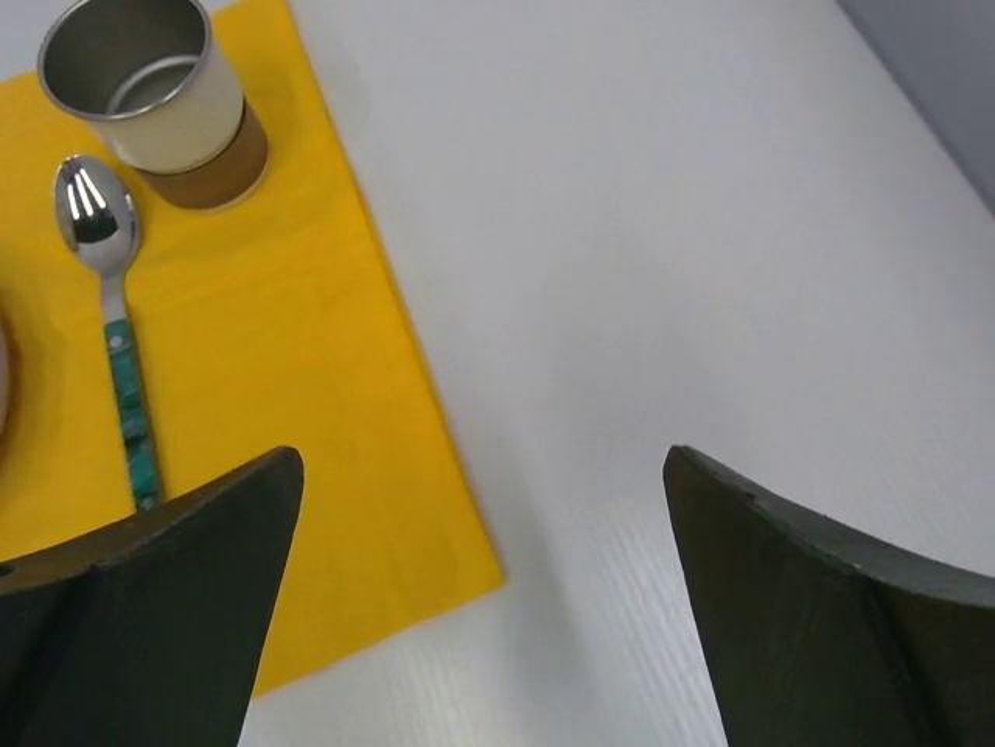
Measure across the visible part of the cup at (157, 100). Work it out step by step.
Real size ≈ 6.9 cm
Edge pixels: (114, 151), (212, 38)
Size in pixels = √((212 − 114)² + (151 − 38)²) = 150 px
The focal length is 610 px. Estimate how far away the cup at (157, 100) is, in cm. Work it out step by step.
Depth = focal length × real size ÷ size in pixels = 610 × 6.9 ÷ 150 = 28.1 cm
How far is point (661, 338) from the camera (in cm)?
29.7
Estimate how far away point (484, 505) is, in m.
0.28
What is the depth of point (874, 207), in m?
0.31
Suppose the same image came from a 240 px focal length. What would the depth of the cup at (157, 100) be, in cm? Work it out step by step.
Depth = focal length × real size ÷ size in pixels = 240 × 6.9 ÷ 150 = 11.0 cm
